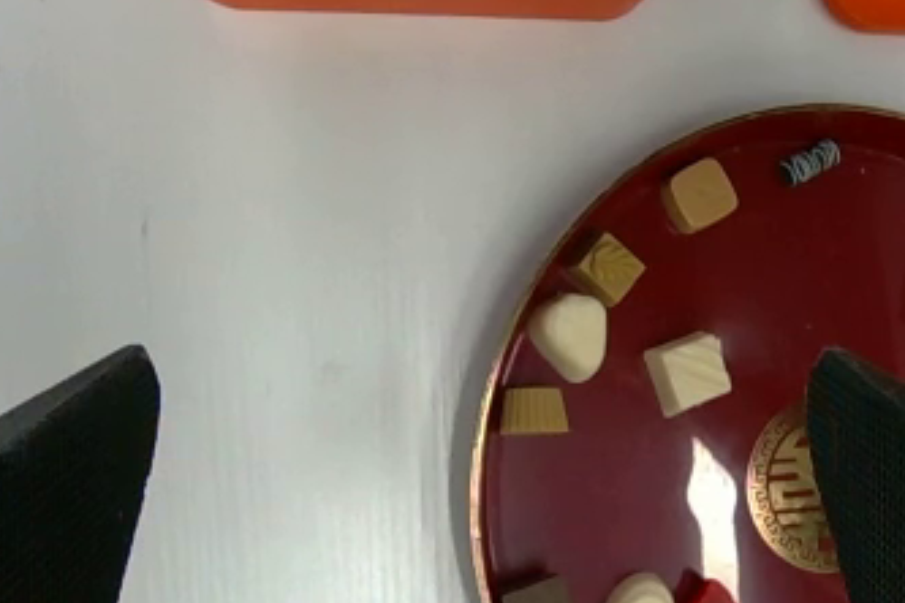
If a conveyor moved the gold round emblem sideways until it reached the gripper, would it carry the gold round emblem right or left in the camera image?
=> left
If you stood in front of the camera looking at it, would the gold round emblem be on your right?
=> no
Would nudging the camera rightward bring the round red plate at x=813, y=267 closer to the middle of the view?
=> yes
